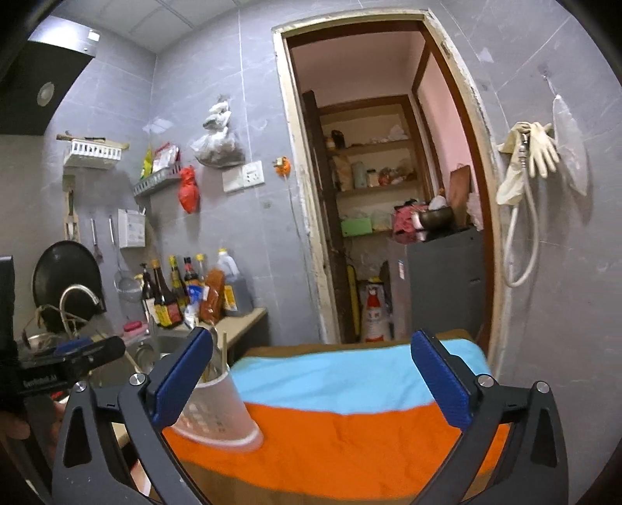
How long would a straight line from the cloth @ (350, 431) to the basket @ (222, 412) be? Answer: 17.3 centimetres
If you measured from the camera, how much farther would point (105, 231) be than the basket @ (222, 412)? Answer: 46.4 centimetres
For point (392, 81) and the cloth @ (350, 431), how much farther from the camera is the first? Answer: 138.7 centimetres
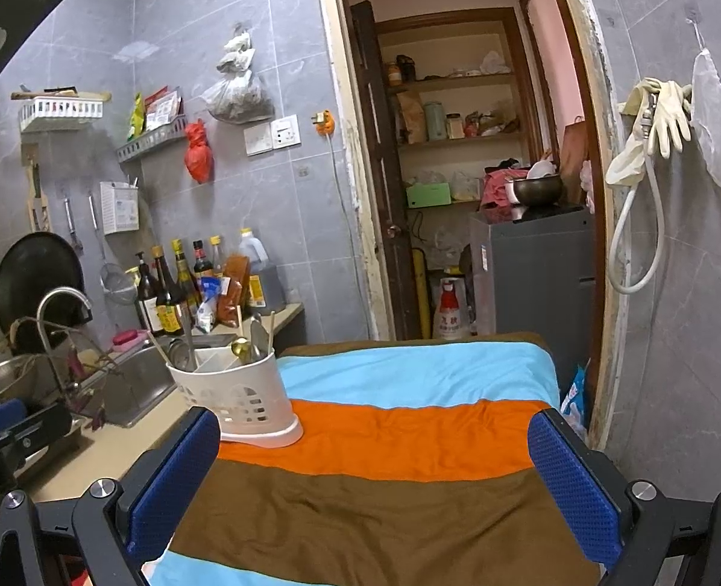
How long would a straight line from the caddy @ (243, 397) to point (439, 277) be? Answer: 180.4 centimetres
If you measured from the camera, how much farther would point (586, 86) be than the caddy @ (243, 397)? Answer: 34.8 centimetres
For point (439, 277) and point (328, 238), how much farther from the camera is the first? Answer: 109.3 centimetres
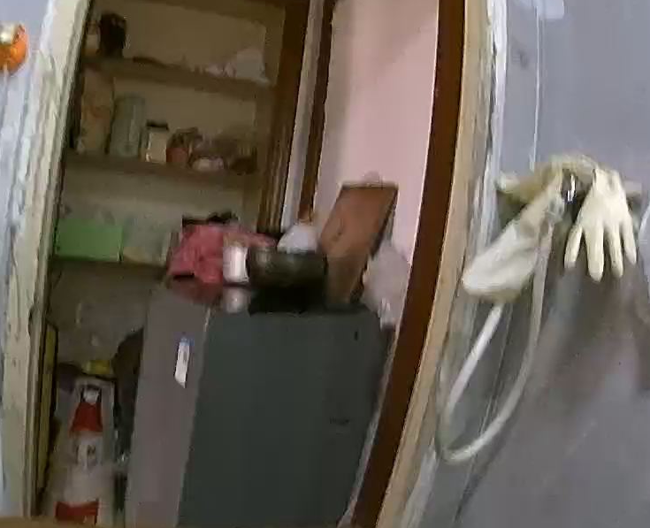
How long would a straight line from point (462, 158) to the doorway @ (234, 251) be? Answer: 77.2 centimetres
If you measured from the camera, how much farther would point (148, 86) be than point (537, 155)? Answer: 99.3 centimetres
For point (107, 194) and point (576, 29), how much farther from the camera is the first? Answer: 103.3 centimetres
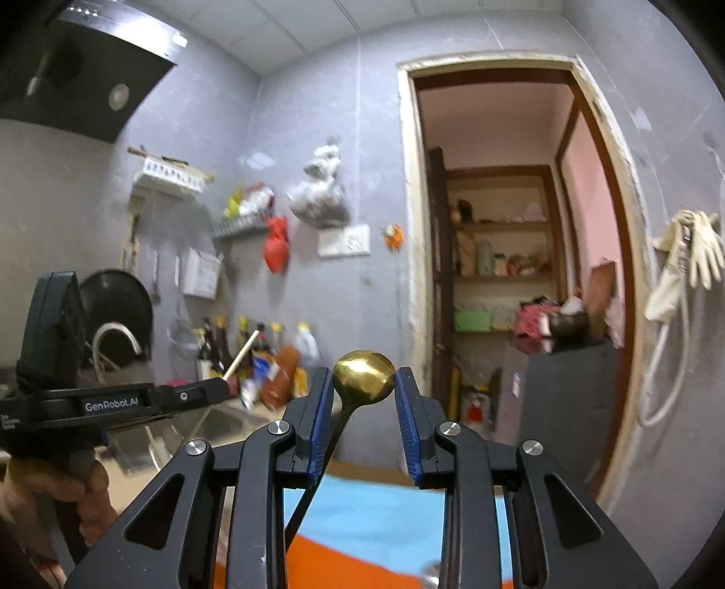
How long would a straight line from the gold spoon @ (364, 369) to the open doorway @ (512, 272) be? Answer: 199.5 centimetres
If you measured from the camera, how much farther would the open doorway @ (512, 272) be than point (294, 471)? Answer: 170.6 centimetres
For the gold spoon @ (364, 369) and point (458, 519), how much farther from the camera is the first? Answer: 7.3 centimetres
